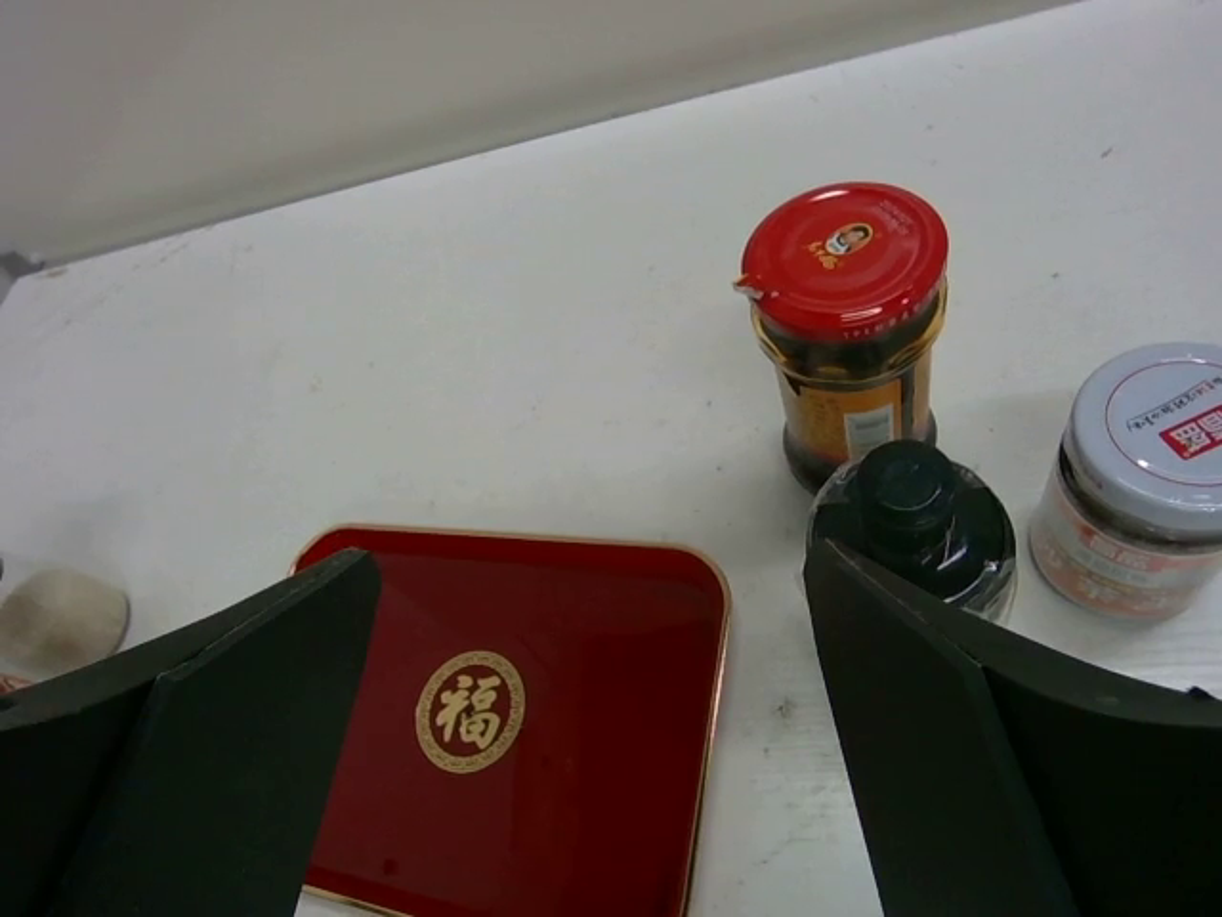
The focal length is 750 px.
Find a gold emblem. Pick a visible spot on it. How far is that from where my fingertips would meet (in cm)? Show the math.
Where the fingertips would meet: at (589, 562), depth ≈ 14.9 cm
Gold emblem: at (472, 702), depth ≈ 35.0 cm
Forward = object depth − fingertip depth = 35.0 − 14.9 = 20.1 cm
Right of the fingertips ≈ -6.1 cm
Down from the fingertips ≈ 9.1 cm
Distance = √(forward² + right² + down²) = √(20.1² + (-6.1)² + 9.1²) = 22.9 cm
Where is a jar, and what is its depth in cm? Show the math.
Pixel: (842, 281)
Edge pixels: (766, 355), (943, 302)
Size in pixels = √((943 − 766)² + (355 − 302)²) = 185 px
Physical size ≈ 5.9 cm
Depth = focal length × physical size / size in pixels = 750 × 5.9 / 185 = 23.9 cm
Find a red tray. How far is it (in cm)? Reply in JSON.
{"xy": [520, 778], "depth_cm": 32.4}
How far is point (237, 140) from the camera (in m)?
0.633
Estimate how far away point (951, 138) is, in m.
0.438
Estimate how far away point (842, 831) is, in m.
0.278
